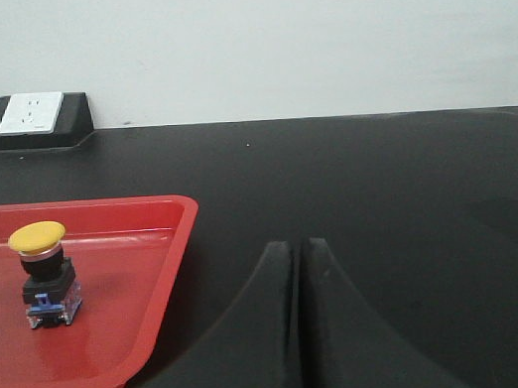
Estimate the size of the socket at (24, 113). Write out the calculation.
Physical size ≈ 9.0 cm
Edge pixels: (3, 115), (59, 112)
Apparent size = √((59 - 3)² + (115 - 112)²) = 56 px
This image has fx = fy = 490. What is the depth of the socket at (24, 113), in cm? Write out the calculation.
Distance = focal length × physical size / apparent size = 490 × 9.0 / 56 = 78.8 cm
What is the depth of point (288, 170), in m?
0.661
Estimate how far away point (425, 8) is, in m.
0.823
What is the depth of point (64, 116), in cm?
81.1
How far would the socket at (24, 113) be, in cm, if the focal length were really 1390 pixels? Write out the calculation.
Distance = focal length × physical size / apparent size = 1390 × 9.0 / 56 = 223.4 cm
